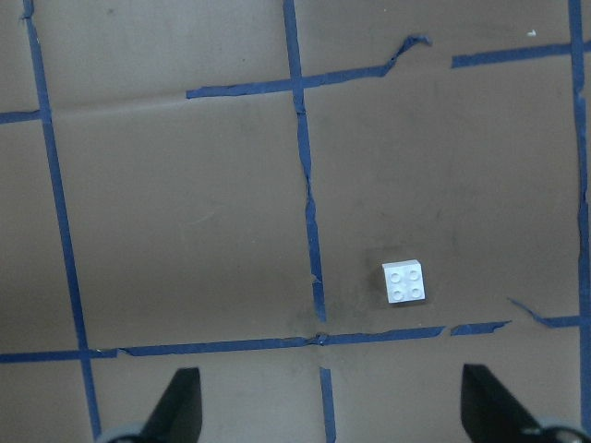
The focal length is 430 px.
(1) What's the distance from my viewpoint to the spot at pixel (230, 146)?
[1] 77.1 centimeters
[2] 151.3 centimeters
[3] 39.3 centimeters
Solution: [3] 39.3 centimeters
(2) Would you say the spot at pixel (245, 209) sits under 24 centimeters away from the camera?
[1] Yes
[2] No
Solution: [2] No
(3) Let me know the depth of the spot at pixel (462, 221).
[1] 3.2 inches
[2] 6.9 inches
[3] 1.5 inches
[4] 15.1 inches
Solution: [4] 15.1 inches
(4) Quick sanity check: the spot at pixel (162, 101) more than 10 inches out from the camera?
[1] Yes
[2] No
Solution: [1] Yes
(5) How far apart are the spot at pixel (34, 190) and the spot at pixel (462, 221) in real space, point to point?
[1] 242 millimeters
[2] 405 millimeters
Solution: [2] 405 millimeters
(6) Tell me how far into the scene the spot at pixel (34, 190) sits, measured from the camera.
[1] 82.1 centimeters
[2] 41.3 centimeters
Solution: [2] 41.3 centimeters
